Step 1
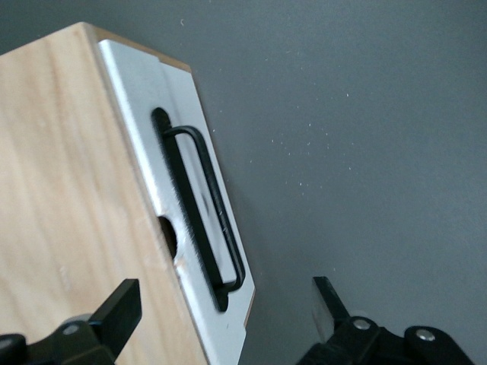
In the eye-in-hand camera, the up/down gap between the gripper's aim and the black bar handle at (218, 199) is 4.0 centimetres up.
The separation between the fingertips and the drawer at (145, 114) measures 16.4 centimetres.
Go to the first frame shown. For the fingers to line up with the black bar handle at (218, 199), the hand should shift 1.5 centimetres to the left.
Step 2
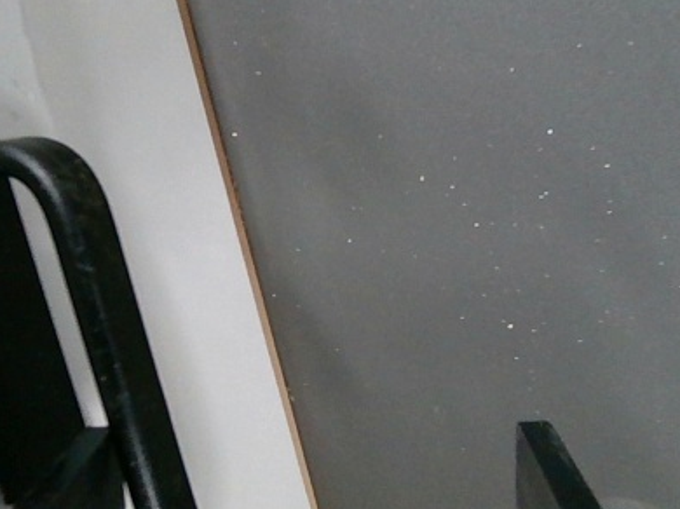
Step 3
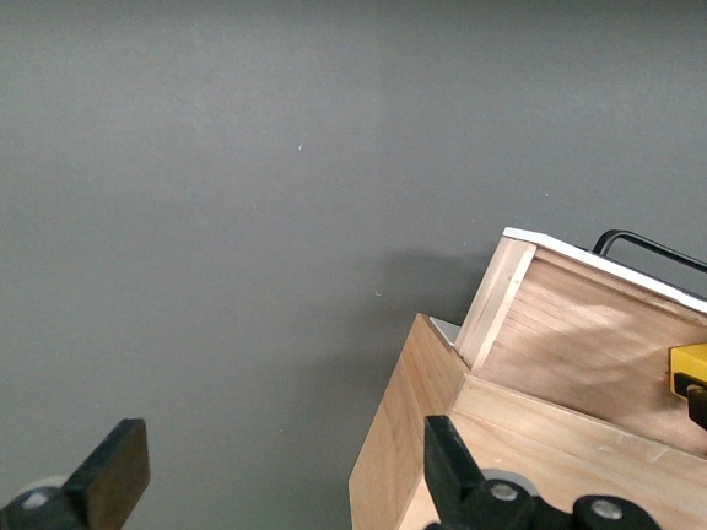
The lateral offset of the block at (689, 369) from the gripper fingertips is 35.0 centimetres to the right.
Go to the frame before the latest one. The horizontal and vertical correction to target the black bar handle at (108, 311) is 4.4 centimetres to the left and 4.3 centimetres up.
